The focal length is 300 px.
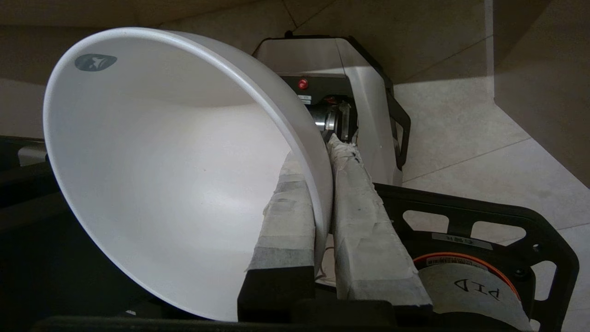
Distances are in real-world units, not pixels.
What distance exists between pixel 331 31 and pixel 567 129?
28.01 inches

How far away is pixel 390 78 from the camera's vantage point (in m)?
0.945

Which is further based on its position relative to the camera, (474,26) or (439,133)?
(439,133)

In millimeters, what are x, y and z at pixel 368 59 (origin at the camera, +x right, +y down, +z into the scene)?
(180, -274, 745)

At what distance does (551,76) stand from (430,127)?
0.496m

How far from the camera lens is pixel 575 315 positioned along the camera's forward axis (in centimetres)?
104.1

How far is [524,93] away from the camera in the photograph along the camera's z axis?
600 millimetres

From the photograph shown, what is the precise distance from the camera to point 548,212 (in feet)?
3.069

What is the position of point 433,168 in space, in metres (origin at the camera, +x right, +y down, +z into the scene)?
(0.469, 0.001, 1.013)

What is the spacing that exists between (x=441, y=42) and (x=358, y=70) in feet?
1.030

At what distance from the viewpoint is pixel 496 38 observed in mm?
761

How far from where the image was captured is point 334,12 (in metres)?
0.932

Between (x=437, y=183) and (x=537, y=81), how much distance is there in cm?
54.7

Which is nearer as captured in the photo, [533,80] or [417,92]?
[533,80]

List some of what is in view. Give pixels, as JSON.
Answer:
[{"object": "dish", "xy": [175, 175]}]

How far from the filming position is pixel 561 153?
0.460 metres

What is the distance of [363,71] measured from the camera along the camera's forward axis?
0.746 m

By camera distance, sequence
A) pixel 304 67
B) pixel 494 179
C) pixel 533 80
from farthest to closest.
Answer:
1. pixel 494 179
2. pixel 304 67
3. pixel 533 80
